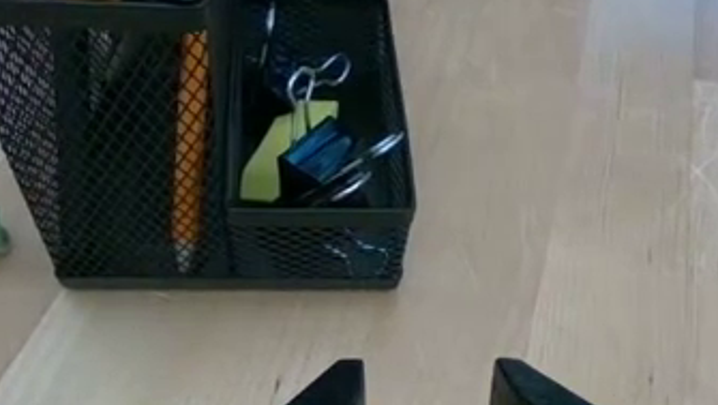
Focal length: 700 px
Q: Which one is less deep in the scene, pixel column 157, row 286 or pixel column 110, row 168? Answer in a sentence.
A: That would be pixel column 110, row 168.
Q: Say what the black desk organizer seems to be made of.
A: It seems to be made of black metal mesh.
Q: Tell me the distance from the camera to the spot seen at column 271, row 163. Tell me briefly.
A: Close to 21.9 centimeters.
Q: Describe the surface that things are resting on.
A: They are resting on a light-coloured wooden surface, probably a table or desk.
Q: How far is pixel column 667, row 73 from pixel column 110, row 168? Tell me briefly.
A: 23.5 centimeters or so.
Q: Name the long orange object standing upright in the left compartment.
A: a pencil
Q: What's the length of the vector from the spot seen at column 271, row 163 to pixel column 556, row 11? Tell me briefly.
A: Around 17.5 centimeters, point to point.
